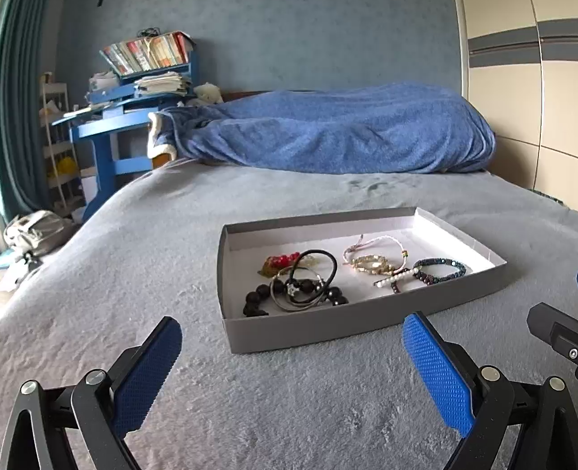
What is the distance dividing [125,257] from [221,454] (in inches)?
11.88

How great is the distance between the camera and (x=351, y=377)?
0.17 meters

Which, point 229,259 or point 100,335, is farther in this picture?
point 229,259

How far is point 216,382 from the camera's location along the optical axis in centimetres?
17.1

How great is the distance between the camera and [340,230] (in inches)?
15.05

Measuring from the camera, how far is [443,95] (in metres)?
0.98

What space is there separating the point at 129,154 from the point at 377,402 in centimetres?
207.4

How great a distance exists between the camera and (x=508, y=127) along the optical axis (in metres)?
1.24

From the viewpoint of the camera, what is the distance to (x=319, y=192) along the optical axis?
0.61 m

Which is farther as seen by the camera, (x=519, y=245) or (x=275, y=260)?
(x=519, y=245)

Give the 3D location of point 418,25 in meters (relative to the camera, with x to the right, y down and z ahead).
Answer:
(0.921, -1.522, 1.407)

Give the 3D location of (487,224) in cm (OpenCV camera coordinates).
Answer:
(38.5, -2.2, 43.8)

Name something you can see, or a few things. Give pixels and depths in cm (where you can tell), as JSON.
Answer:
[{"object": "black bead bracelet", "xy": [258, 298]}, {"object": "shallow grey tray", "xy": [319, 329], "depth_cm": 19.8}, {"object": "blue desk", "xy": [113, 127], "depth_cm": 121.2}, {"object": "pale wardrobe", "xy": [563, 77]}, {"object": "gold chain", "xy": [372, 265]}, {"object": "dark blue beaded bracelet", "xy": [441, 267]}]

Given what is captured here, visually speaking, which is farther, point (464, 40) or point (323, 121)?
point (464, 40)

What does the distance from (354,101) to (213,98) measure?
2.857 ft

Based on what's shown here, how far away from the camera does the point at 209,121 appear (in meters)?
1.01

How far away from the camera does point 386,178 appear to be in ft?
2.63

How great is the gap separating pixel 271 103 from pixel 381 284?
3.661ft
